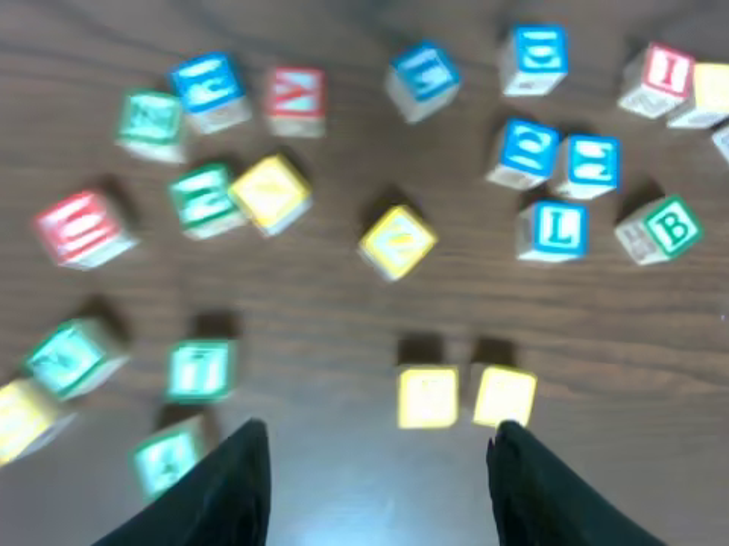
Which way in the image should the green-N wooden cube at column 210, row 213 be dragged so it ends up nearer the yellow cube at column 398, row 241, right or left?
right

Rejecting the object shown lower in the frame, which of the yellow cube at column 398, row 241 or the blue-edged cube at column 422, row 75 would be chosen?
the blue-edged cube

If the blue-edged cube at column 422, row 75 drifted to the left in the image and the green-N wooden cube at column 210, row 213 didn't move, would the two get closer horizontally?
yes

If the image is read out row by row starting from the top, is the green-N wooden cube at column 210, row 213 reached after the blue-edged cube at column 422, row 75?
yes

